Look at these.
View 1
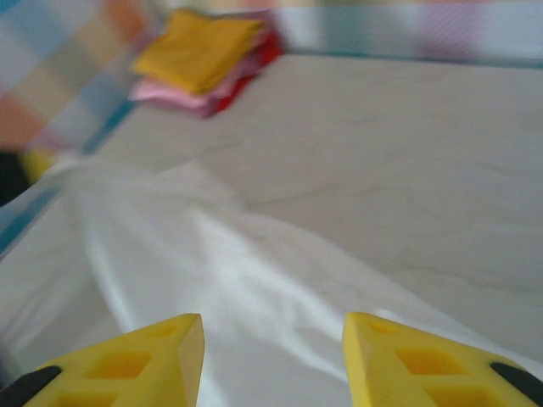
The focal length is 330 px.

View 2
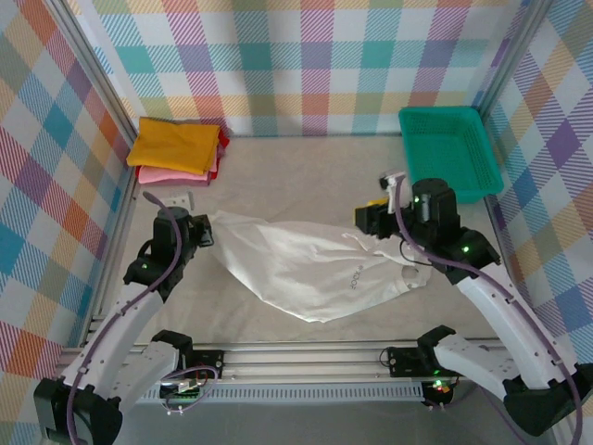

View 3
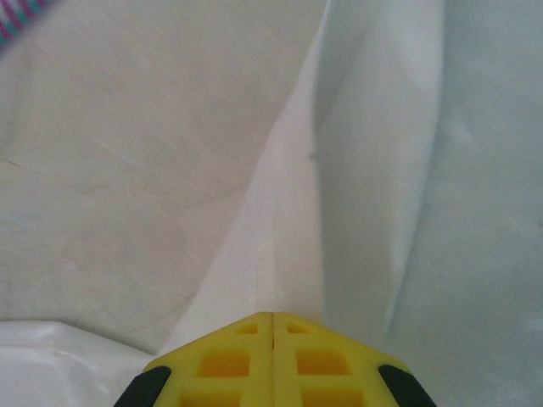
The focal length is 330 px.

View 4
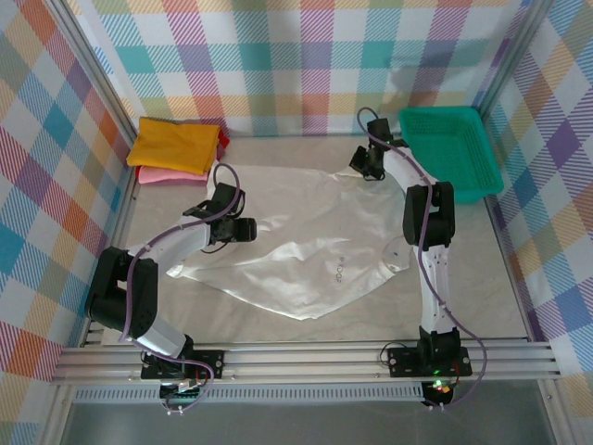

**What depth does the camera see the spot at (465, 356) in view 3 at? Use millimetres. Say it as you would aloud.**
Ninety-five millimetres

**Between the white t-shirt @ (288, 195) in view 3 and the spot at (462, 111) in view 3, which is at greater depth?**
The white t-shirt @ (288, 195) in view 3

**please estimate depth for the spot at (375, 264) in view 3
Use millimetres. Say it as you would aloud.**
One hundred two millimetres

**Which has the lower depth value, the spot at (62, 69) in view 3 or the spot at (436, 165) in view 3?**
The spot at (436, 165) in view 3

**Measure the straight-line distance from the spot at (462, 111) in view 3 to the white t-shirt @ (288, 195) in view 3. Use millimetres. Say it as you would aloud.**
Fifty-six millimetres

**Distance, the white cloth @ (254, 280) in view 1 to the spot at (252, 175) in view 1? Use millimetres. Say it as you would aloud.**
One hundred seventy-three millimetres

